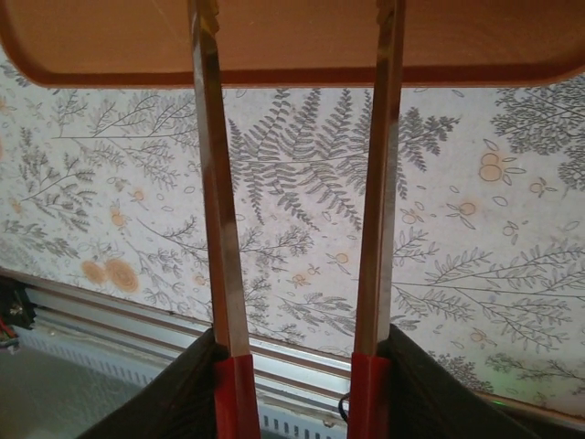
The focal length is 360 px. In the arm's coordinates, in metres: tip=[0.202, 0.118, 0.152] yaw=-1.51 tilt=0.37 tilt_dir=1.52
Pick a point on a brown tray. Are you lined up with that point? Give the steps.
Brown tray: pixel (66, 43)
Where the gripper would land: (384, 182)
Error right in the picture: about -0.227 m
Error up in the picture: about 0.085 m
Picture right, in the arm's axes = (cos(yaw), sin(yaw)) = (cos(-1.51), sin(-1.51)) = (0.061, -0.998)
Picture up, in the arm's axes = (-sin(yaw), cos(yaw)) = (0.998, 0.061)
Move = error right * picture right + error up * picture up = -0.227 * (0.061, -0.998) + 0.085 * (0.998, 0.061) = (0.071, 0.232) m
Goal = tip + move = (0.202, 0.118) + (0.071, 0.232) = (0.273, 0.350) m
Length of the move = sqrt(0.071^2 + 0.232^2) = 0.243 m
Lined up (within 0.02 m)? 0.243 >= 0.02, so no
